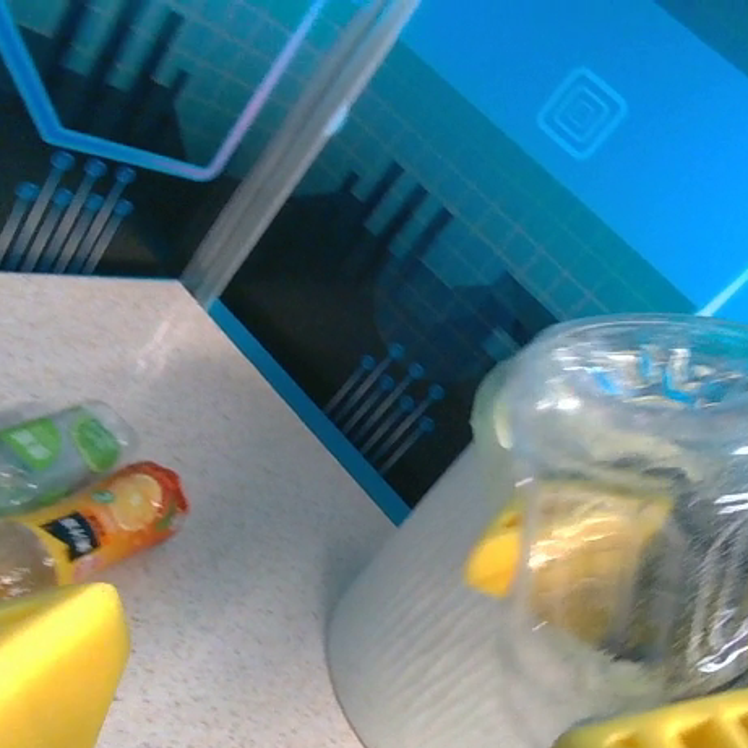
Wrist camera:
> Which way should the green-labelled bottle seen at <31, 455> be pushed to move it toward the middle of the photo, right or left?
right
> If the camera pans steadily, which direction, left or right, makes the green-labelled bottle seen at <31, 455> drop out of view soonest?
right
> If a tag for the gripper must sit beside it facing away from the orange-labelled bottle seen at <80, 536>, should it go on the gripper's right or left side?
right
